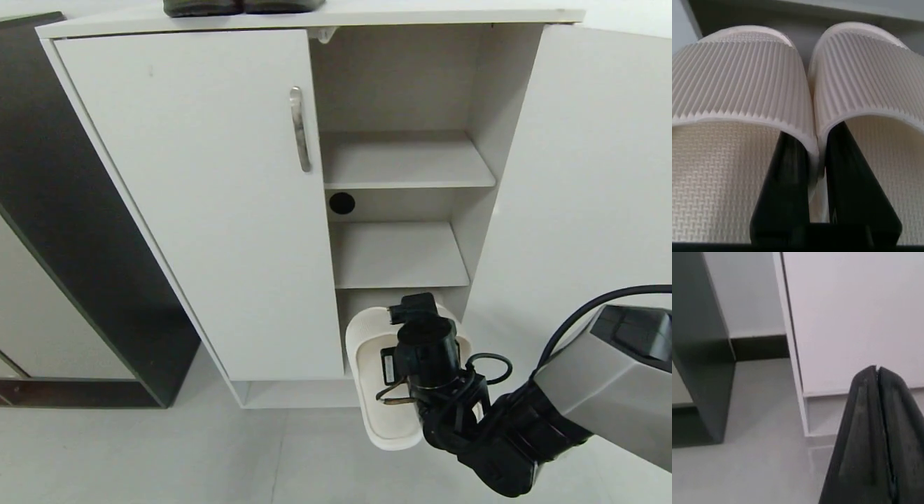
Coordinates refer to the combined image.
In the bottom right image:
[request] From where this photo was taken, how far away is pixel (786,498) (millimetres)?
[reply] 767 millimetres
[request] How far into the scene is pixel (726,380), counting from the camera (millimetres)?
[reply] 956 millimetres
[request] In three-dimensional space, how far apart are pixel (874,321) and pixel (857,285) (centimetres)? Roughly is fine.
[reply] 8 centimetres
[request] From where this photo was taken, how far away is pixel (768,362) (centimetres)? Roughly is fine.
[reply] 105 centimetres
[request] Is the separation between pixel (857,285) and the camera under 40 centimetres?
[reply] no
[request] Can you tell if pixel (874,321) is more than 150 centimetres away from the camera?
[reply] no
